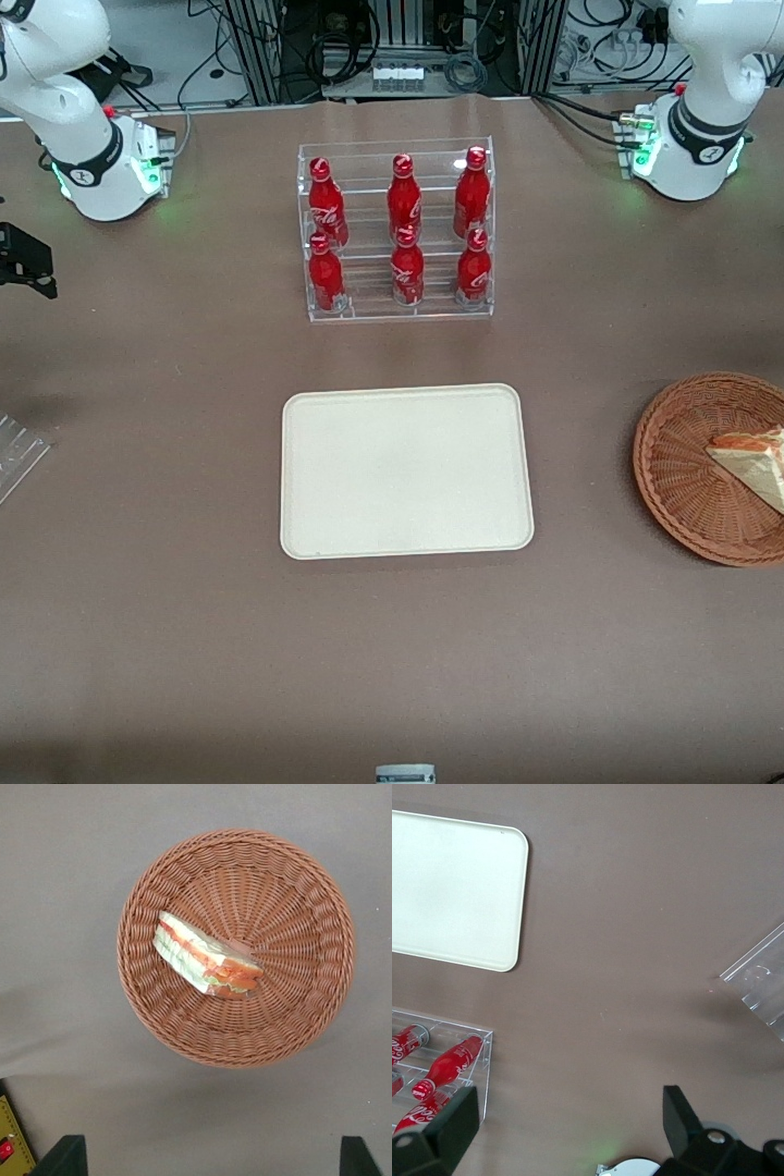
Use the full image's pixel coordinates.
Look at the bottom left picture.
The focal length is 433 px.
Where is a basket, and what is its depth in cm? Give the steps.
Pixel: (290, 1011)
Endpoints: (236, 830), (236, 1067)
Span in the image = 1067 - 830 = 237 px
Real span ≈ 29.2 cm
Distance = focal length · real span / span in the image = 433 · 29.2 / 237 = 53.3 cm
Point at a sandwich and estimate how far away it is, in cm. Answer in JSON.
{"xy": [205, 955], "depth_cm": 47.1}
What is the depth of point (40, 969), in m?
0.586
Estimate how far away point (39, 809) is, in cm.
54.8
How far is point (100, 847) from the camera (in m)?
0.557
